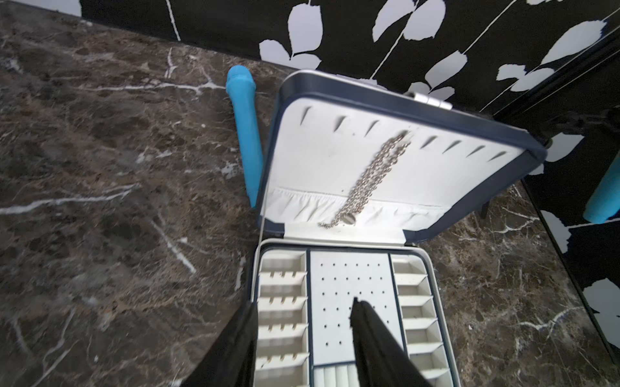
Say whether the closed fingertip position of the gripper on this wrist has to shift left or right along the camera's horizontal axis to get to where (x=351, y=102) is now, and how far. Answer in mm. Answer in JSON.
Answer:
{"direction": "right", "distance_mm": 31}

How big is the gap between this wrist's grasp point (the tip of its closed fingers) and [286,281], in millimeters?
146

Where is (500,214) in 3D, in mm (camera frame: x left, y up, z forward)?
(-432, -56, 476)

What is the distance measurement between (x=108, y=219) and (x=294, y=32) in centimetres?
42.7

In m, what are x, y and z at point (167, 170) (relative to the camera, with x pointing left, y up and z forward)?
(0.195, 0.024, 0.309)

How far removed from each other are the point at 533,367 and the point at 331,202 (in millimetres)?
437

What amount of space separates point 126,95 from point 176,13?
0.589ft

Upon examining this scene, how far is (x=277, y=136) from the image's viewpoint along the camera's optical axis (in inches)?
6.46

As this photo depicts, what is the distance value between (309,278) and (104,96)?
15.27 inches

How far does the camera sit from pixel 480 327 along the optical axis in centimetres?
35.1

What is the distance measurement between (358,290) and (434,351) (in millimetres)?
106

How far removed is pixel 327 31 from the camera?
430 mm

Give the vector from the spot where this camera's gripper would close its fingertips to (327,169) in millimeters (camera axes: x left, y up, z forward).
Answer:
(-21, 66, 109)

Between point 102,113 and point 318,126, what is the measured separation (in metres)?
0.343

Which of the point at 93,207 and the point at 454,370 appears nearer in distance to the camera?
the point at 454,370

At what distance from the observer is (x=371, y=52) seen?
0.472 metres

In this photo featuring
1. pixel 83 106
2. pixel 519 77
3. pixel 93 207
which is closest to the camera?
pixel 93 207

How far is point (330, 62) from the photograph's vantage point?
488 millimetres

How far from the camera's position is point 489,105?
63.5 centimetres

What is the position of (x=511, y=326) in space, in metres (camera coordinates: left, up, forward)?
(-0.351, -0.222, 0.367)

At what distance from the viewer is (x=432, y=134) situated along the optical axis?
6.98 inches

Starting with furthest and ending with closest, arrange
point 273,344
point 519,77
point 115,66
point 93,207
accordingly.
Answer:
point 519,77 > point 115,66 > point 93,207 > point 273,344

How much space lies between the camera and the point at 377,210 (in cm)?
25.9

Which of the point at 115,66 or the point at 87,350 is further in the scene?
the point at 115,66

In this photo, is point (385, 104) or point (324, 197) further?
point (324, 197)

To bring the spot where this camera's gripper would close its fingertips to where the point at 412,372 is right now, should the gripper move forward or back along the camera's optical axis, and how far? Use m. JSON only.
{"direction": "back", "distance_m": 0.037}

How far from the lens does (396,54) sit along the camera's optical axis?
1.571ft
